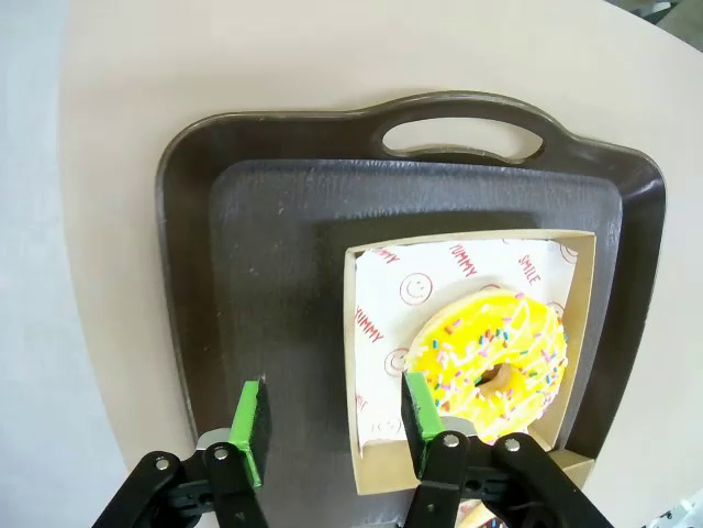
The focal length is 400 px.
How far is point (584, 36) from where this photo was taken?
191 millimetres

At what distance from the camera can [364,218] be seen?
0.670ft

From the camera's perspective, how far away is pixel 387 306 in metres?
0.204

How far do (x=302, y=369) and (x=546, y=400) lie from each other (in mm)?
143

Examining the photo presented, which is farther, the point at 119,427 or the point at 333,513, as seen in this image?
the point at 333,513

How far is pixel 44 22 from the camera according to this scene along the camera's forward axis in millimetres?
145

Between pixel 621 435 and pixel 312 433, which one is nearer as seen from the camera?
pixel 312 433

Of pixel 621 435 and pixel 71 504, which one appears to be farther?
pixel 621 435

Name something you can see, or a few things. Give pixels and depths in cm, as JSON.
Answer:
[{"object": "yellow donut", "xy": [490, 369], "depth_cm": 20.0}]

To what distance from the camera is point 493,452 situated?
0.309ft

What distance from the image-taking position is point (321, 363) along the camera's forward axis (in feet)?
0.734

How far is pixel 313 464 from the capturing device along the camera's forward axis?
0.800 feet

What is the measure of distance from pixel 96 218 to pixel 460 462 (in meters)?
0.202

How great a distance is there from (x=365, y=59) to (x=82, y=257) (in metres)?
0.184

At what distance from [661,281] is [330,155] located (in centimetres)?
28.1

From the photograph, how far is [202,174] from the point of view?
7.13 inches

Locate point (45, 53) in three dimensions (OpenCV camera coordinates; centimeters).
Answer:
(-16.6, -12.2, 15.2)

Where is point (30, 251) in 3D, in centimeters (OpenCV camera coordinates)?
(-18.3, -1.2, 18.1)
